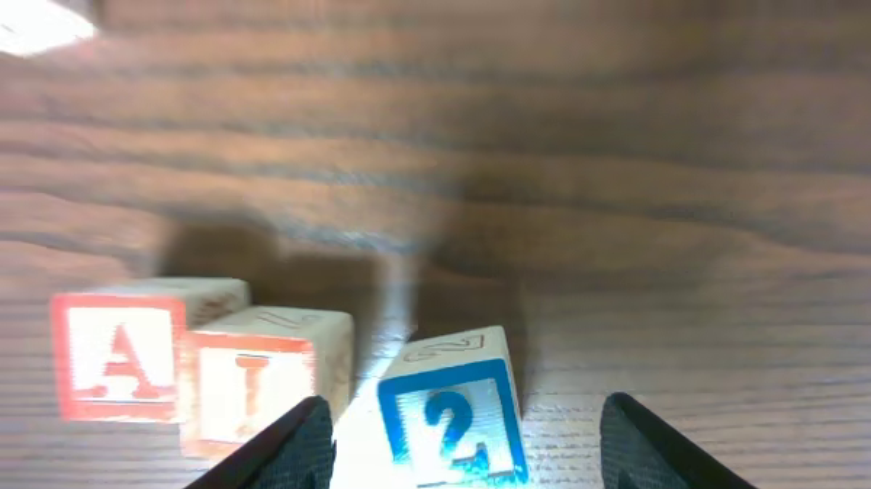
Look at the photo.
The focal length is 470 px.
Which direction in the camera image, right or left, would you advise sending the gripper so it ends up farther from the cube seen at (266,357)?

right

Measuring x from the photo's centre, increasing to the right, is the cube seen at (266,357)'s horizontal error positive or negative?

negative

